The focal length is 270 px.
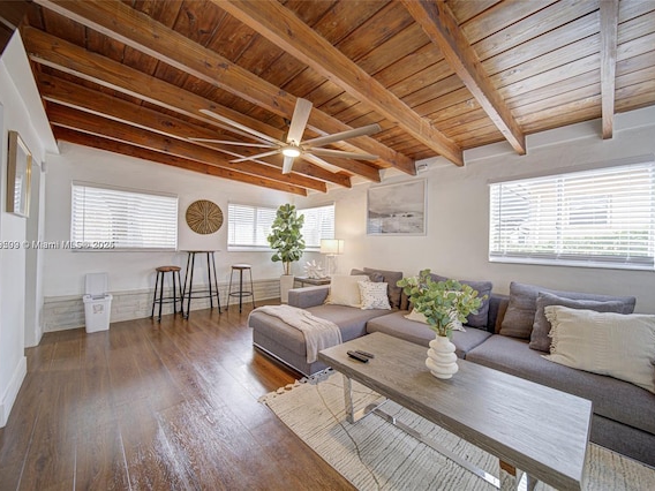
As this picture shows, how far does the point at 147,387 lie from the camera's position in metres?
2.33

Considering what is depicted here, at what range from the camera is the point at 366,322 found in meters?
3.02

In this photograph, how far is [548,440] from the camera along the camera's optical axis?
1.08 meters

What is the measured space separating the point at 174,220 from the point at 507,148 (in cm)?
503

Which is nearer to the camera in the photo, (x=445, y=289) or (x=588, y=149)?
(x=445, y=289)

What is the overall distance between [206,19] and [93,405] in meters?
2.82

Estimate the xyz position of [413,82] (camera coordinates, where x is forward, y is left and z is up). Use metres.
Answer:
(2.04, -0.68, 1.27)

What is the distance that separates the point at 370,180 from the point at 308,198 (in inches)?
77.9

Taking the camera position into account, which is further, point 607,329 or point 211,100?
point 211,100

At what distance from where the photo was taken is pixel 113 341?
333 centimetres

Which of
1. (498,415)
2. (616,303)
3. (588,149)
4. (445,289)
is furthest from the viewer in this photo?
(588,149)

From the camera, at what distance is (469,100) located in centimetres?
224

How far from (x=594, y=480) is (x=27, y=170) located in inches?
185

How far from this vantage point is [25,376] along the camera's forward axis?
8.06ft

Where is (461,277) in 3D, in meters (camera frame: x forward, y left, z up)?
(3.37, -1.75, -0.41)

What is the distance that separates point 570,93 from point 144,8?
3.08 metres

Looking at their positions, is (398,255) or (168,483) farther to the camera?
(398,255)

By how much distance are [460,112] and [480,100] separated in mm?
559

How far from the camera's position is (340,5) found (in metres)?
1.45

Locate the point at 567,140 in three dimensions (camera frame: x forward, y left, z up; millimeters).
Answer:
(2590, -2436, 1064)

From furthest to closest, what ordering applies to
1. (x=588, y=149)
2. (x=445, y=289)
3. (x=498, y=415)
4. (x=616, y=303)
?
(x=588, y=149), (x=616, y=303), (x=445, y=289), (x=498, y=415)

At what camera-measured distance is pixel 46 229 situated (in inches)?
144

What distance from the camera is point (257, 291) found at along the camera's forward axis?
5667 millimetres
